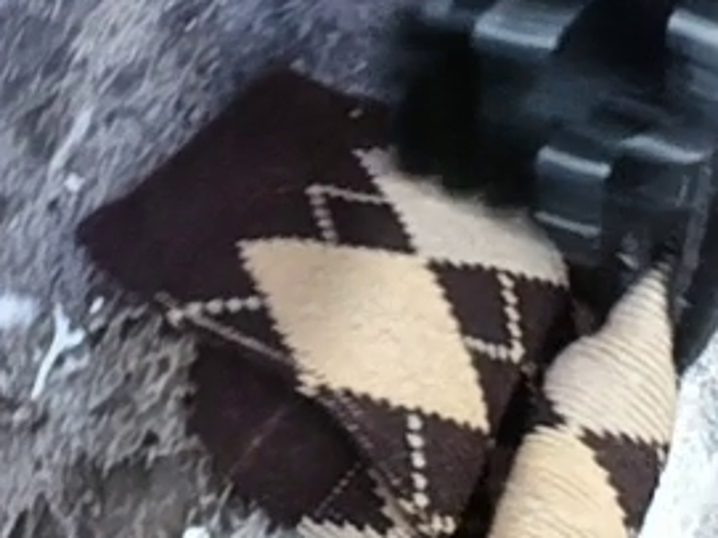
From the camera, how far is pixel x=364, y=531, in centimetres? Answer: 15.6 centimetres
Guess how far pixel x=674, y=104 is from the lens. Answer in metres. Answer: 0.067 metres
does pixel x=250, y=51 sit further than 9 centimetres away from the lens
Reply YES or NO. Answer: YES
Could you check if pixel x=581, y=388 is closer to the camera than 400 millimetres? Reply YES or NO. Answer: YES
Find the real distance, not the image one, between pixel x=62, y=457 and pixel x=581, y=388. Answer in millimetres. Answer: 93 millimetres
